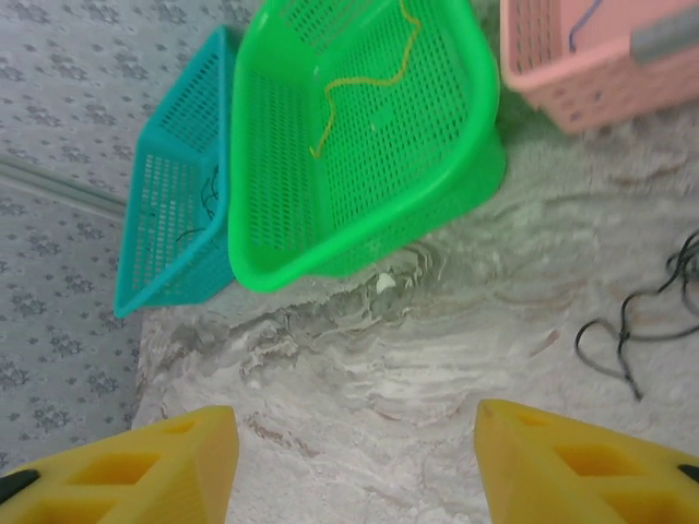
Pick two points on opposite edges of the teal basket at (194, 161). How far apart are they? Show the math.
Real size ≈ 36.5 cm
Opposite edges: (172, 305), (200, 49)
Apparent size = √((200 - 172)² + (305 - 49)²) = 258 px
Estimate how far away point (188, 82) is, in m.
0.64
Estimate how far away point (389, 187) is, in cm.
40.2
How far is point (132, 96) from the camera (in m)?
0.67
